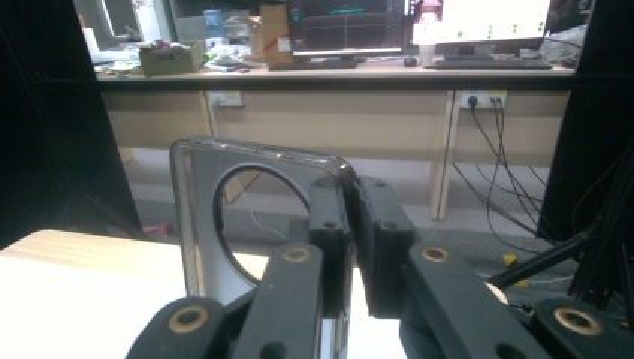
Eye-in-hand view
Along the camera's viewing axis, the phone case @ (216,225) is 0.17 m out.
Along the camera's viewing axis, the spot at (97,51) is 2.01 m out.
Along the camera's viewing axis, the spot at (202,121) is 1.72 m out.
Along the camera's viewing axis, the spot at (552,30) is 1.52 m out.
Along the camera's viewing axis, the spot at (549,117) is 1.31 m out.
